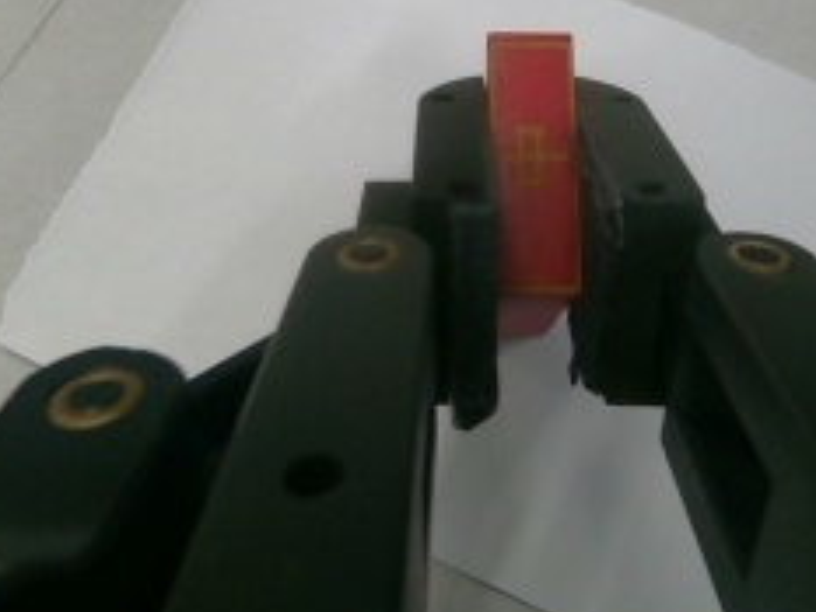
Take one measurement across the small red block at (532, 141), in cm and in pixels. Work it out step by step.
True size ~ 3.7 cm
Edges: (528, 31), (538, 293)
Apparent size = sqrt((538 - 528)**2 + (293 - 31)**2) = 262 px
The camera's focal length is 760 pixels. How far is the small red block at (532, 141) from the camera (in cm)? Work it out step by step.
Distance from the camera = focal length * true size / apparent size = 760 * 3.7 / 262 = 10.7 cm
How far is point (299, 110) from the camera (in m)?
0.13
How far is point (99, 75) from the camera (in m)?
0.14
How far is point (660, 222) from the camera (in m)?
0.09
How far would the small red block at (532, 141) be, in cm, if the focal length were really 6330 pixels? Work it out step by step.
Distance from the camera = focal length * true size / apparent size = 6330 * 3.7 / 262 = 89.4 cm
